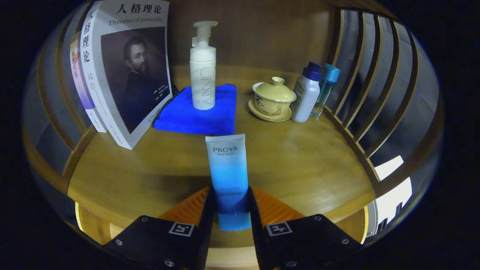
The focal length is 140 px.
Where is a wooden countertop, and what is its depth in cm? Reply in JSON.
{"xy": [310, 171], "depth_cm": 18.4}
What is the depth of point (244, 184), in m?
0.122
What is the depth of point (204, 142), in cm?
21.7
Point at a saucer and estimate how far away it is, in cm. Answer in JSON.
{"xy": [271, 118], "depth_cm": 25.6}
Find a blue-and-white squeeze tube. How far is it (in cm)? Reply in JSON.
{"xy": [228, 175], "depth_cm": 12.0}
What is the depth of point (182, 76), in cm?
30.4
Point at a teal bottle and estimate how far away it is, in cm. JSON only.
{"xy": [326, 88], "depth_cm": 24.4}
